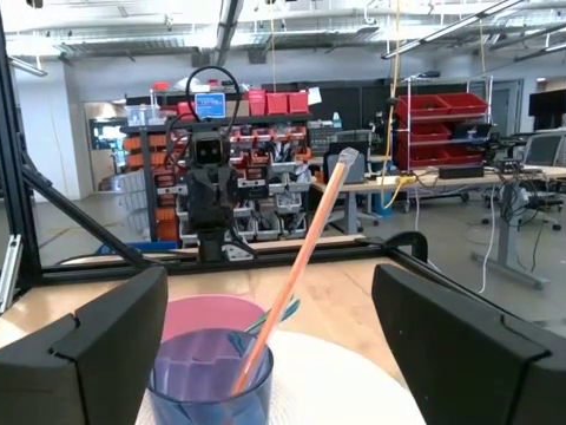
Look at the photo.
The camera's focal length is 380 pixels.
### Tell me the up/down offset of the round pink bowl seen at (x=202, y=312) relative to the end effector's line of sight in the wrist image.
220 millimeters down

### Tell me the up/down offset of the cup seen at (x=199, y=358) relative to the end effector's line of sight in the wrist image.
154 millimeters down

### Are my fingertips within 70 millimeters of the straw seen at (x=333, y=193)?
No

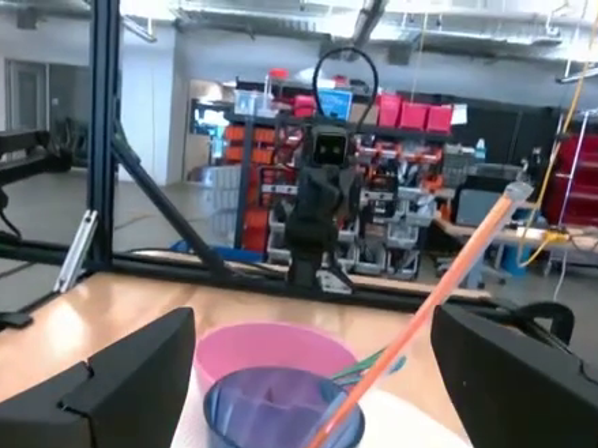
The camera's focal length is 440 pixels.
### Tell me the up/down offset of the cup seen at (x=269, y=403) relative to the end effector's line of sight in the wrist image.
138 millimeters down

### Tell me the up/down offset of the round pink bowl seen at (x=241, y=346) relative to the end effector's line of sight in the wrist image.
194 millimeters down

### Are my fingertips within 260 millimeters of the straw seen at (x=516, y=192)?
Yes

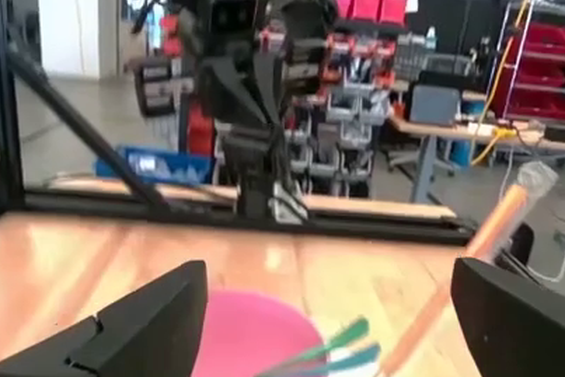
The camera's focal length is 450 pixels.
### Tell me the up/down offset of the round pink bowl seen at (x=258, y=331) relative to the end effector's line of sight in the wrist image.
187 millimeters down

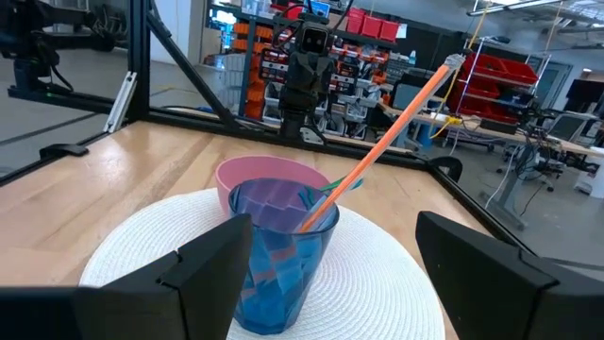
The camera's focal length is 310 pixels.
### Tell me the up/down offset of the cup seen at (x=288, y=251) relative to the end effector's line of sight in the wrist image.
72 millimeters down

